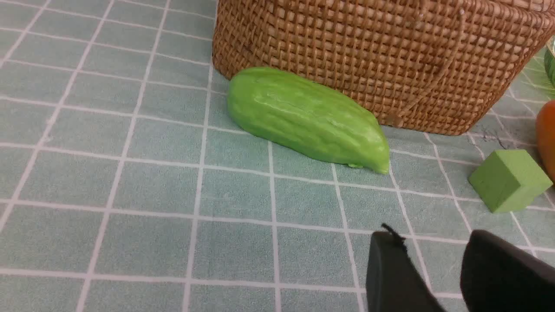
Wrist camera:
Q1. After turning this image 90 degrees to the left, is the wicker basket at (368, 56) in the top or bottom half?
A1. Top.

Q2. Would pulling the wicker basket at (368, 56) to the left bring it closer to the centre of the photo?
A2. Yes.

